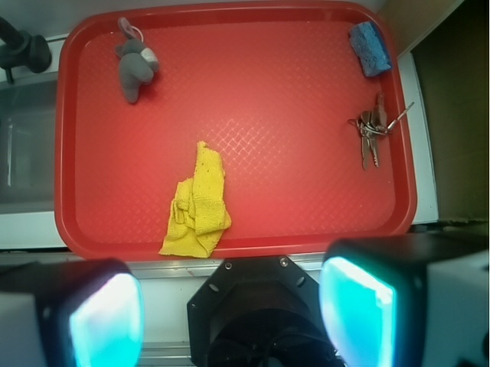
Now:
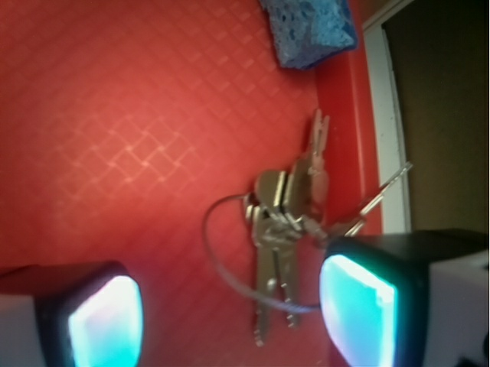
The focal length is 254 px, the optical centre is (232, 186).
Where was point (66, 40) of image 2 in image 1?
[298, 75]
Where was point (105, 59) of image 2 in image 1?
[309, 80]
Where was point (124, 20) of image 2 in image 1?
[313, 67]
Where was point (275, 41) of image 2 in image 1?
[363, 68]
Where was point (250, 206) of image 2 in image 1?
[358, 123]
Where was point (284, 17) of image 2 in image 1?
[366, 60]
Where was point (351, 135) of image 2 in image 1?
[394, 98]
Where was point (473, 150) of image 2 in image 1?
[447, 99]
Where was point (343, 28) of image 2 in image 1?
[387, 63]
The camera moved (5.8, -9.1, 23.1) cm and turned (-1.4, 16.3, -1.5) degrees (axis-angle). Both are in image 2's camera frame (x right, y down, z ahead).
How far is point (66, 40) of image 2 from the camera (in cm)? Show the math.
Same point in image 1: (298, 75)
Lens distortion: too large to triangulate
Estimated depth ≈ 8.8 cm
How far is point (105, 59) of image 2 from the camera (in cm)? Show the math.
Same point in image 1: (309, 80)
Lens distortion: too large to triangulate
Estimated depth ≈ 9.3 cm
